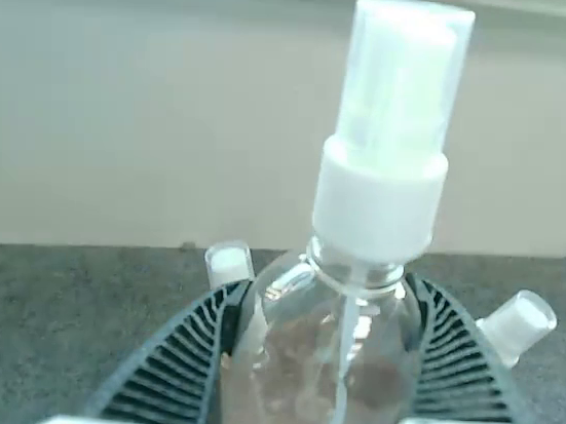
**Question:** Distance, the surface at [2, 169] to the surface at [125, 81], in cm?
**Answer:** 12.3

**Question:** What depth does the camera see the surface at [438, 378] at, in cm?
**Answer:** 8.9

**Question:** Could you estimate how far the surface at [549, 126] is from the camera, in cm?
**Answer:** 39.1

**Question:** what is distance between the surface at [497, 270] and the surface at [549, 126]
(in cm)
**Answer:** 14.2

